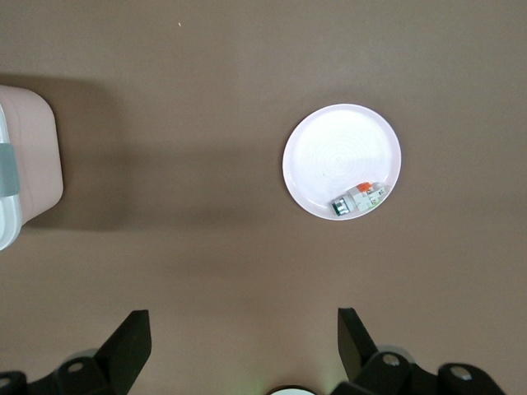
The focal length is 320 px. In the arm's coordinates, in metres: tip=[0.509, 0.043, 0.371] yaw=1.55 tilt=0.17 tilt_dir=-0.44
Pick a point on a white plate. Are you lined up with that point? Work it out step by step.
White plate: at (344, 147)
Spot straight below the gripper: (271, 174)
Gap right in the picture ≈ 0.116 m
Gap up in the picture ≈ 0.043 m
Picture right, in the arm's axes = (cos(yaw), sin(yaw)) = (cos(1.55), sin(1.55)) = (0.021, 1.000)
Picture up, in the arm's axes = (-sin(yaw), cos(yaw)) = (-1.000, 0.021)
Move = gap right × picture right + gap up × picture up = 0.116 × (0.021, 1.000) + 0.043 × (-1.000, 0.021) = (-0.041, 0.117) m
New position = tip + move = (0.509, 0.043) + (-0.041, 0.117) = (0.468, 0.160) m
Distance to move = √((-0.041)² + 0.117²) = 0.124 m
Lined up (within 0.02 m)? 0.124 ≥ 0.02, so no
